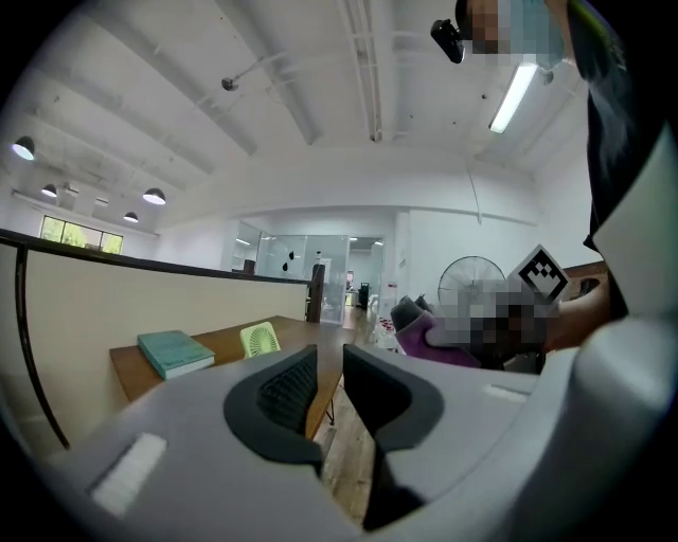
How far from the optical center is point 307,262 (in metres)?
4.458

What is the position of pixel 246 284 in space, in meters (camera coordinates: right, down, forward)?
(-0.505, 0.086, 0.834)

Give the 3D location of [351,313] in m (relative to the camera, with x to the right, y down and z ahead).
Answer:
(0.447, 1.298, 4.499)

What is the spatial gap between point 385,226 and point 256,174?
10.455ft

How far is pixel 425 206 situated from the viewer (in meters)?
1.997

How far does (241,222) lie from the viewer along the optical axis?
141.28 inches

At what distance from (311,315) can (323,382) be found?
1758 millimetres

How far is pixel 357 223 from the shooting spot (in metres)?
4.039

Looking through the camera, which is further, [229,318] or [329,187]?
[329,187]

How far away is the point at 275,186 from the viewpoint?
8.637 ft

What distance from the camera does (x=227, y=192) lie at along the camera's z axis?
2.962 m

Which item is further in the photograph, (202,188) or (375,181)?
(202,188)

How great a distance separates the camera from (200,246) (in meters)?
3.082

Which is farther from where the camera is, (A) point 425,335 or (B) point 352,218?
(B) point 352,218

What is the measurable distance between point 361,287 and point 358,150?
3.405 meters

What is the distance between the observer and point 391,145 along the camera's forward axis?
7.381ft

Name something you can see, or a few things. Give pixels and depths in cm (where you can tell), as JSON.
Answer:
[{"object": "book", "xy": [174, 351]}, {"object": "floor fan", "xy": [471, 277], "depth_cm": 155.2}]

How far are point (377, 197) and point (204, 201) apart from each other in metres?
3.993
